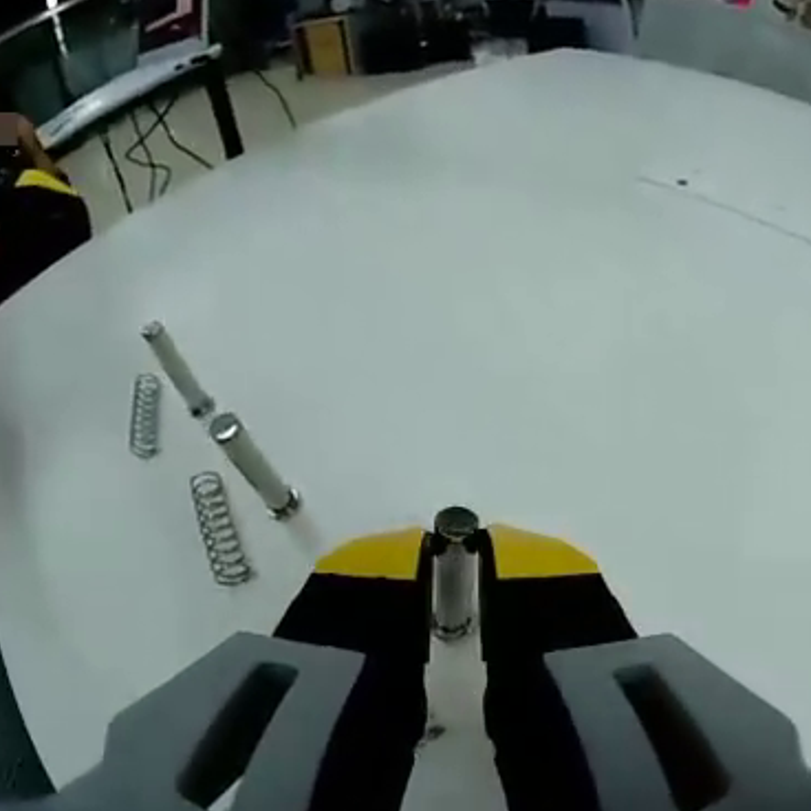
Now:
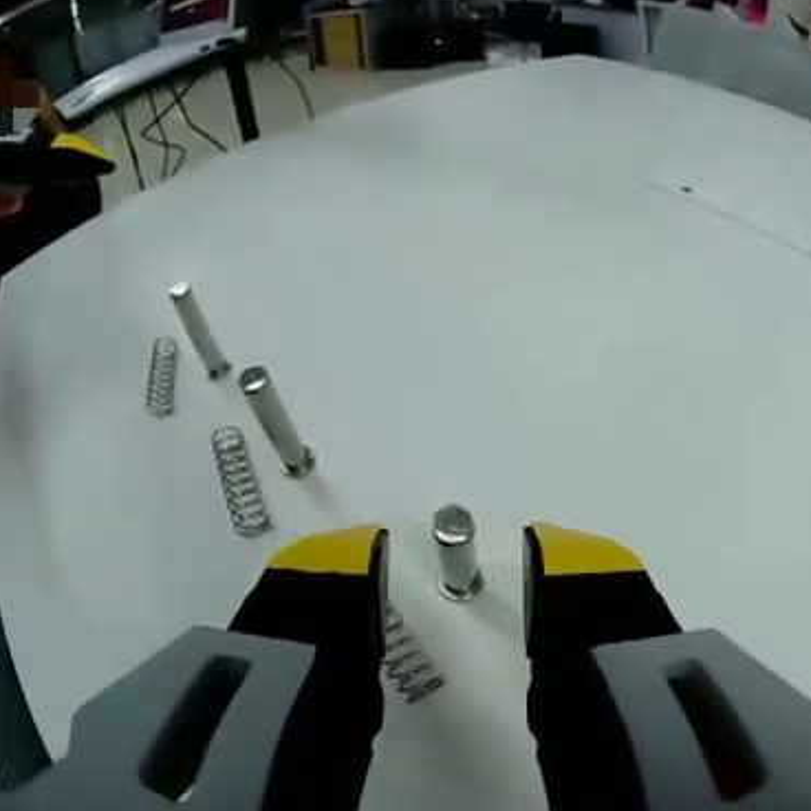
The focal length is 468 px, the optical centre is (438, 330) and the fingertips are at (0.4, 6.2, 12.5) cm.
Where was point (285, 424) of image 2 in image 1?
[263, 468]
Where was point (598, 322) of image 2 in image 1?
[593, 331]
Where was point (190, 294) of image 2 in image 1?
[163, 333]
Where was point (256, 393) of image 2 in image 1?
[228, 441]
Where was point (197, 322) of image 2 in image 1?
[174, 361]
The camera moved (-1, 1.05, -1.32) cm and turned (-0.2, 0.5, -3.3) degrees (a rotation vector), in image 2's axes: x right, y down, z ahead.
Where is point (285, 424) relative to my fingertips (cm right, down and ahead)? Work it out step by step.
In image 1: (263, 468)
Lens distortion: too large to triangulate
Depth by eye ≈ 17.6 cm
Right of the camera ≈ -6.0 cm
Down from the camera ≈ 3.7 cm
Offset = (right, down, depth) - fingertips = (-6.0, 3.7, 17.6) - (0.4, 6.2, 12.5) = (-6.4, -2.5, 5.1) cm
Between the fingers? no
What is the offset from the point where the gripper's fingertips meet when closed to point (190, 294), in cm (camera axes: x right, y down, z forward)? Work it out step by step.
In image 1: (163, 333)
Lens distortion: too large to triangulate
Depth by eye ≈ 20.8 cm
Right of the camera ≈ -12.2 cm
Down from the camera ≈ -1.8 cm
Offset = (right, down, depth) - fingertips = (-12.2, -1.8, 20.8) - (0.4, 6.2, 12.5) = (-12.6, -8.0, 8.3) cm
Between the fingers? no
